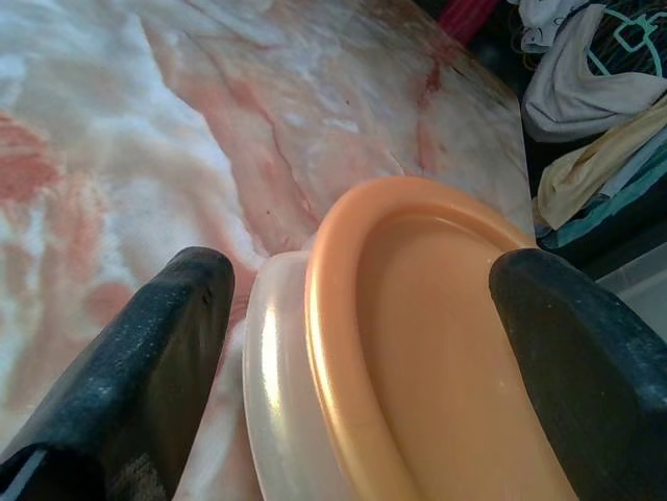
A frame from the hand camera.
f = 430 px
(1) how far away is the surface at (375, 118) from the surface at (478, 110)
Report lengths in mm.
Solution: 245mm
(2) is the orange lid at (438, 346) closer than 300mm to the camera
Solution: yes
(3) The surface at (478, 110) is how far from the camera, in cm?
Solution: 50.0cm
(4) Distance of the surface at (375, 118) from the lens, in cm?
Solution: 31.2cm
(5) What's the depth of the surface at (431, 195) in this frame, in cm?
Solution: 14.1cm
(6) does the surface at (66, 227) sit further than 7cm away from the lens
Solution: yes
